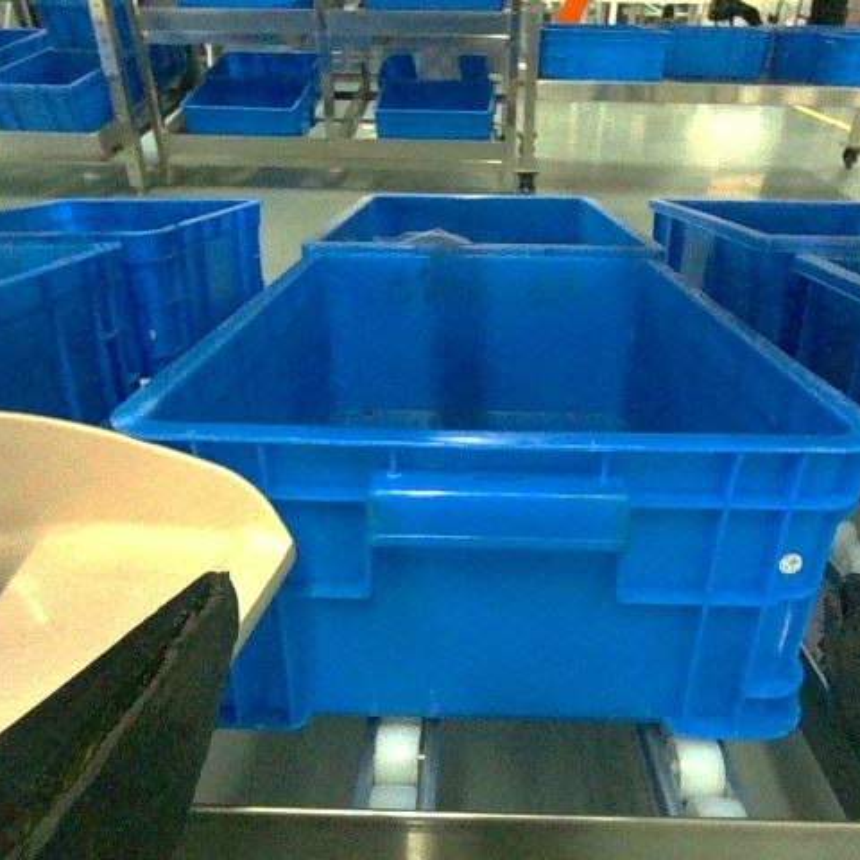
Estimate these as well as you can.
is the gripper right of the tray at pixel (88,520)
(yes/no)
Yes.
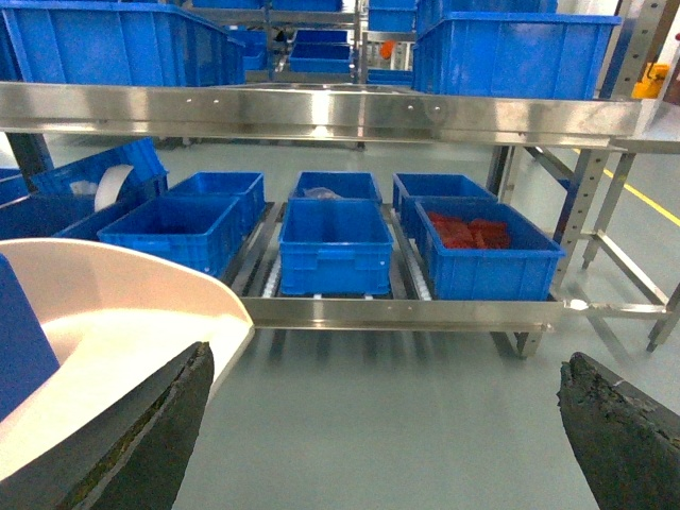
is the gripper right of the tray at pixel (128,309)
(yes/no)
Yes.
